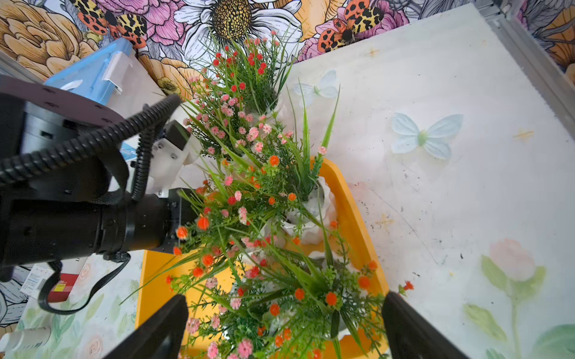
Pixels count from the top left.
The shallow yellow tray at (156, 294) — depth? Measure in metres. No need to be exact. 0.35 m
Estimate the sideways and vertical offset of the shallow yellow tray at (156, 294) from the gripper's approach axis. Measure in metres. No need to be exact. Left: 0.22 m / down: 0.23 m
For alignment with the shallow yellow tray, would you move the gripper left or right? Left
